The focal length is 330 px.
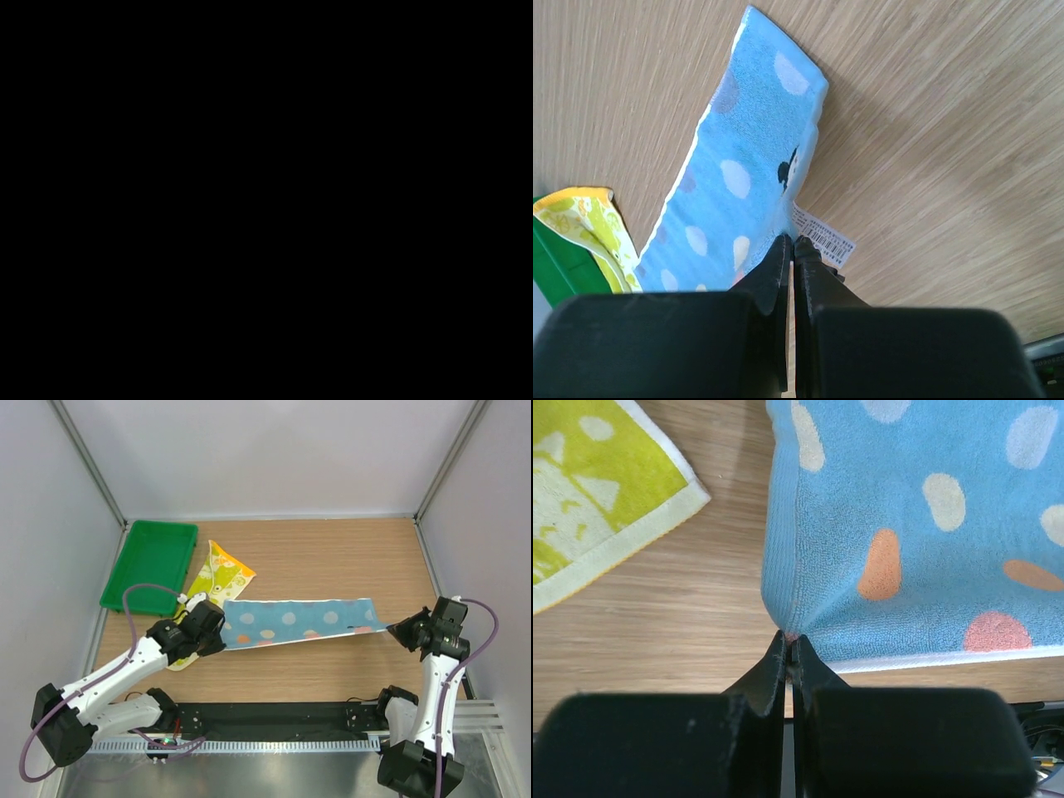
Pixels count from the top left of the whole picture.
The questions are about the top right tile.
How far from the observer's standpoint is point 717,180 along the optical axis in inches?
13.99

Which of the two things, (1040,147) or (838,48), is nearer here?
(1040,147)

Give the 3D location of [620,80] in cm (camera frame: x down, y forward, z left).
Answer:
(-14.8, 40.1, 22.4)

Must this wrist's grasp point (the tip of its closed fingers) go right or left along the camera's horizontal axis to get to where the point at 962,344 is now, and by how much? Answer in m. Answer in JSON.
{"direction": "right", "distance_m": 0.018}

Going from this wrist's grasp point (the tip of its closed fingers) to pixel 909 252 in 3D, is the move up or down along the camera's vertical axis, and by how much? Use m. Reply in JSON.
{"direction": "down", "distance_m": 0.026}

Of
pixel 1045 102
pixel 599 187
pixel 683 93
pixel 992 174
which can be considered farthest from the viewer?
pixel 599 187

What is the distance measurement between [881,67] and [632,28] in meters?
0.290

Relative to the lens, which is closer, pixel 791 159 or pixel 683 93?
pixel 791 159

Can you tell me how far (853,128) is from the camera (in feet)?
0.831

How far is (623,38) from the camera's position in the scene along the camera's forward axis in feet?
1.209

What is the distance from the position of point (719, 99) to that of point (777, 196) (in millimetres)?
108

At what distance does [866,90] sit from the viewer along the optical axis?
23.7cm

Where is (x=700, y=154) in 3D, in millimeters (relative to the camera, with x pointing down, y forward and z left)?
(-48, 357, 110)

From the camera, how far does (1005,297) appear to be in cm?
23.3

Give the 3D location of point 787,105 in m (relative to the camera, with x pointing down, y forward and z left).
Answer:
(-0.079, 0.272, 0.010)

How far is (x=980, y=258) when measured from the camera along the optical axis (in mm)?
234

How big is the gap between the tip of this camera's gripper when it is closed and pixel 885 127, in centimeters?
13.2

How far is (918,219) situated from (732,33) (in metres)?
0.223

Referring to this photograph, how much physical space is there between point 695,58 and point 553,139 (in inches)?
16.98

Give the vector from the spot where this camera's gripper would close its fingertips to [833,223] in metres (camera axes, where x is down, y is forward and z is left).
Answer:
(0.005, 0.147, -0.034)

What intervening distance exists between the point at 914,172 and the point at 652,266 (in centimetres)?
45.0

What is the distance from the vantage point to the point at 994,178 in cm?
21.0

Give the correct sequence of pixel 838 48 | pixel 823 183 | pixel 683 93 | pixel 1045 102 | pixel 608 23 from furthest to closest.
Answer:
pixel 608 23
pixel 683 93
pixel 823 183
pixel 838 48
pixel 1045 102

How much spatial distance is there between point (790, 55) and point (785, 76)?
0.017 meters

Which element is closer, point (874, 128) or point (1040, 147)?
point (1040, 147)

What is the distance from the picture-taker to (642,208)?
48.5 centimetres

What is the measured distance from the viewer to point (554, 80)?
49.6 centimetres
